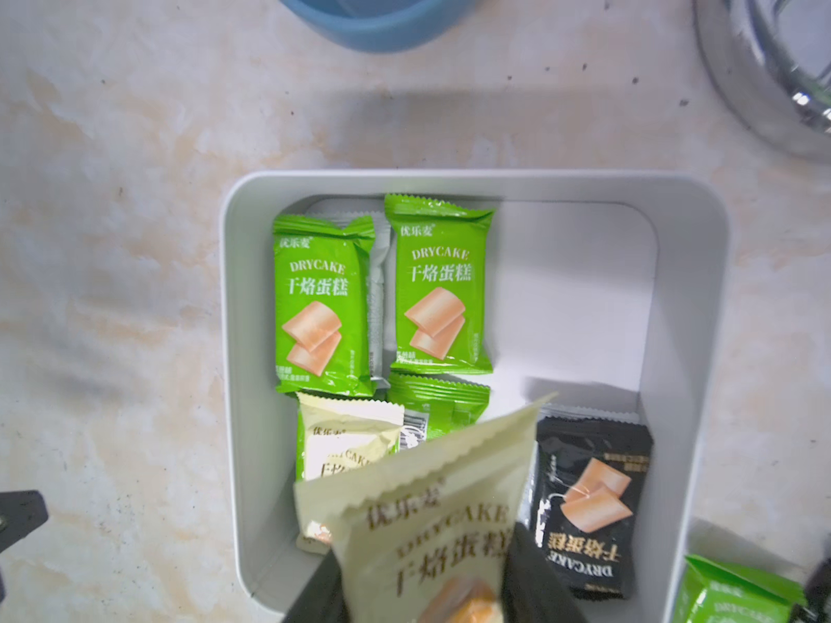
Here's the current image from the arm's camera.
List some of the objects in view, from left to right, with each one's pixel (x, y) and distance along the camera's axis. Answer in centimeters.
- green snack packet: [322, 268]; 15.9 cm
- blue bowl: [418, 23]; 13.1 cm
- green snack packet: [434, 408]; 17.6 cm
- green snack packet: [440, 296]; 16.2 cm
- black snack packet: [591, 473]; 15.0 cm
- white plastic bin: [605, 288]; 17.1 cm
- green snack packet: [710, 591]; 16.9 cm

